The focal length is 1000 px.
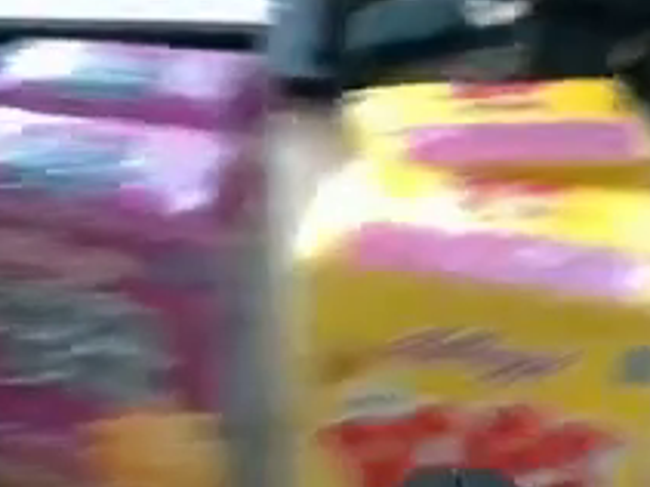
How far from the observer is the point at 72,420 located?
0.779ft

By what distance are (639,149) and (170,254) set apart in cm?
10.2

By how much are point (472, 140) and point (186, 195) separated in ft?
0.209

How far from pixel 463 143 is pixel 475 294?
1.80 inches

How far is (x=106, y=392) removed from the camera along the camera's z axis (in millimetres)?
230

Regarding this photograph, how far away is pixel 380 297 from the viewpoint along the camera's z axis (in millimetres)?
193

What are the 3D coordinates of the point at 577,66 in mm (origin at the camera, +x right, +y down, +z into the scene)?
(82, -56, 325)

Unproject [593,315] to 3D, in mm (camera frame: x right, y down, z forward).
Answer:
(50, 14, 184)

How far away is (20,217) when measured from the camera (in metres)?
0.208

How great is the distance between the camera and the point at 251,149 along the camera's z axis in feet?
0.768

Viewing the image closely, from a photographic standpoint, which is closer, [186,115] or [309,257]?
[309,257]

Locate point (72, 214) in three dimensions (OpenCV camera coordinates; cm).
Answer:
(-5.1, -0.5, 20.5)

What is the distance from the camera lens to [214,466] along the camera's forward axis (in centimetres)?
23.3

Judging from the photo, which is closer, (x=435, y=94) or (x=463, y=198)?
(x=463, y=198)

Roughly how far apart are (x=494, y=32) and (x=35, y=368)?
20.0cm

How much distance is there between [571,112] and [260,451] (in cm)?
11.9

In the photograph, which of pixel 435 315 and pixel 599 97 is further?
pixel 599 97

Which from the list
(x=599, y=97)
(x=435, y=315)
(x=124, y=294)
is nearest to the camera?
(x=435, y=315)

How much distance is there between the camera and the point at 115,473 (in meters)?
0.242

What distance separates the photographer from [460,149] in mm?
218

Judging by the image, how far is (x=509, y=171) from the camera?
0.212 meters

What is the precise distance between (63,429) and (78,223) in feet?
0.200

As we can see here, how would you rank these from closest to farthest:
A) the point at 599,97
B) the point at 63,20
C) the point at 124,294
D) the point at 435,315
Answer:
the point at 435,315 < the point at 124,294 < the point at 599,97 < the point at 63,20
